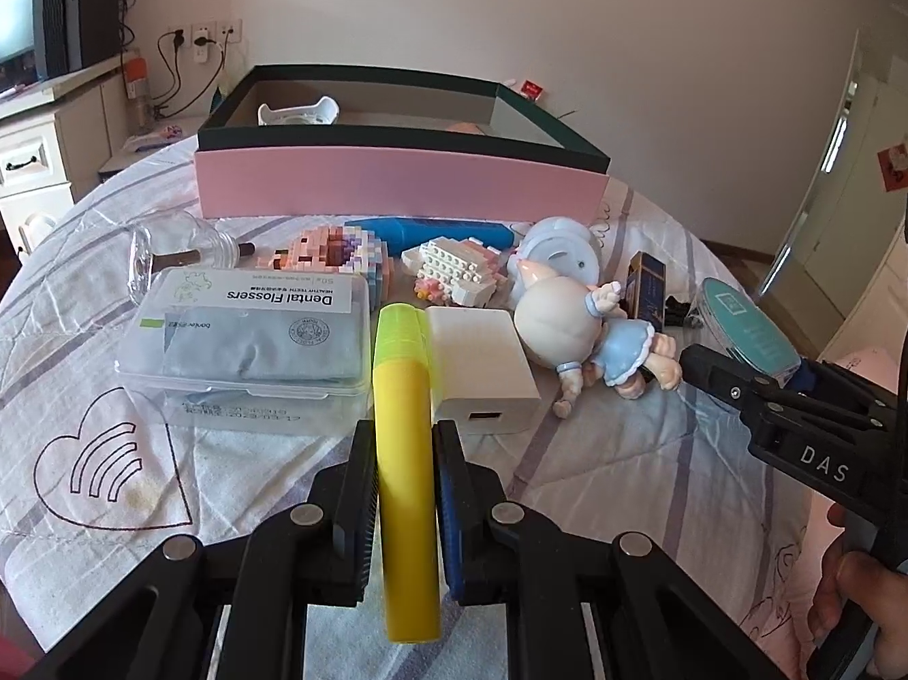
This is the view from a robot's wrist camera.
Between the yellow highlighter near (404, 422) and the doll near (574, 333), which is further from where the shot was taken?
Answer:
The doll
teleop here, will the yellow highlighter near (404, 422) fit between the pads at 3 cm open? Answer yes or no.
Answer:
Yes
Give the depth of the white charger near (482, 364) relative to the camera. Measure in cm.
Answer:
15.0 cm
